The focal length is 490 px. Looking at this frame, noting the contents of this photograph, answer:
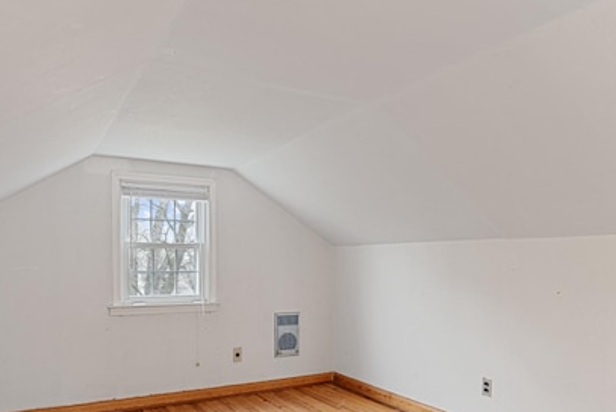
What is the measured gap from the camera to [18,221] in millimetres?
3531

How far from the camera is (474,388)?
3.30m

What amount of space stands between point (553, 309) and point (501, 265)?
1.40 feet

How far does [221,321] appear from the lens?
13.8 feet

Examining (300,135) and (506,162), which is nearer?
(506,162)

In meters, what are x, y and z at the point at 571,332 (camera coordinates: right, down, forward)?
(1.48, 0.72, 2.78)

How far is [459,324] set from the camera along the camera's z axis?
346 cm

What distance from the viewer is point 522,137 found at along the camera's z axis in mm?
2310

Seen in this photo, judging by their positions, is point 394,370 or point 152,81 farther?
point 394,370

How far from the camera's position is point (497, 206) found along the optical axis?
2898mm

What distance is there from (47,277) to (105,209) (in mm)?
673

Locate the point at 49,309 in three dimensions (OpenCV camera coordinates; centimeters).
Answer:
(-196, 78, 355)

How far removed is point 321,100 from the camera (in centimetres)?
261

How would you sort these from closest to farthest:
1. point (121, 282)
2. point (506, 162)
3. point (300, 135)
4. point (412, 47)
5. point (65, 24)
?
point (65, 24)
point (412, 47)
point (506, 162)
point (300, 135)
point (121, 282)

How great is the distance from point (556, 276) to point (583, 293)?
7.0 inches

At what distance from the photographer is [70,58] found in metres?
1.57

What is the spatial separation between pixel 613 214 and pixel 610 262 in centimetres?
33

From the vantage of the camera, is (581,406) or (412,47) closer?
(412,47)

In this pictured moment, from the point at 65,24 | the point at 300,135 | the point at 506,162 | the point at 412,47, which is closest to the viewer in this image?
the point at 65,24

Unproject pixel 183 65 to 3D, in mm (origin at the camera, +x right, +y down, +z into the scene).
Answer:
(-552, -612, 2190)

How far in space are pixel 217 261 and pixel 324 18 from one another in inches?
112

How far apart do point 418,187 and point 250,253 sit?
188 cm

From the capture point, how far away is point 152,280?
4050 millimetres
